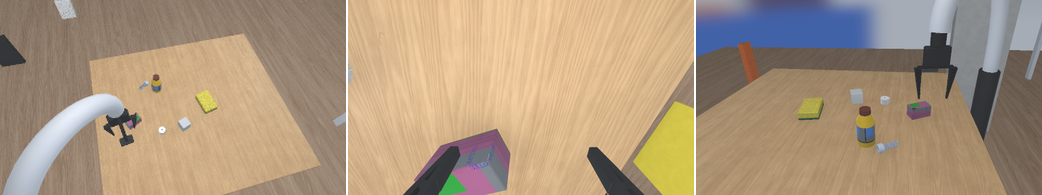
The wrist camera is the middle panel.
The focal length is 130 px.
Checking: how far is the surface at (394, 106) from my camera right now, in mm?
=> 121
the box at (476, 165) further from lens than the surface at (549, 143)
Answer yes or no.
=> No.
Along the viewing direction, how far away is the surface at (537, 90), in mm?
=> 112
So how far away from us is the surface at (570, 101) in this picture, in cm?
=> 12
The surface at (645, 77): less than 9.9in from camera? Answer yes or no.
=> Yes.
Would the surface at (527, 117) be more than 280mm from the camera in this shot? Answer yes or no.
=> No.
